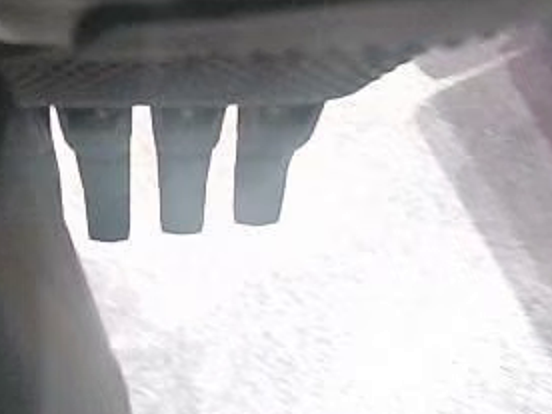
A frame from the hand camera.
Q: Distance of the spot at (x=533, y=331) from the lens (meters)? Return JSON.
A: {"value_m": 0.705}
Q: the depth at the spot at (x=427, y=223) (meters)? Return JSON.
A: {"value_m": 0.699}
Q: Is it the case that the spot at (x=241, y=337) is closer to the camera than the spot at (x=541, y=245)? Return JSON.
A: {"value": true}
